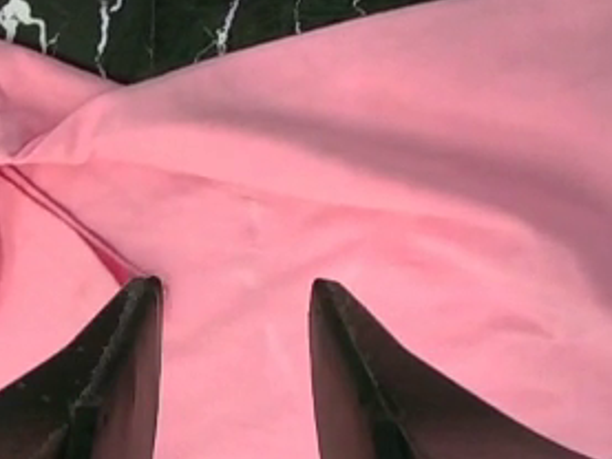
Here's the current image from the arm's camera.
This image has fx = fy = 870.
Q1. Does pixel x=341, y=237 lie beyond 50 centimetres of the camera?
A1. No.

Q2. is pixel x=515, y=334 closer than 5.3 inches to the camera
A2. No.

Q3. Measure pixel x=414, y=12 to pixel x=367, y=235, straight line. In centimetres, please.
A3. 7.3 centimetres.

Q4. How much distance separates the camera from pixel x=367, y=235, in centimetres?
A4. 28.8 centimetres.

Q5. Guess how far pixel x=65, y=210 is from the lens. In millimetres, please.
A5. 333 millimetres.

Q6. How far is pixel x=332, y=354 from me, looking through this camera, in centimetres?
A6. 12.1 centimetres.

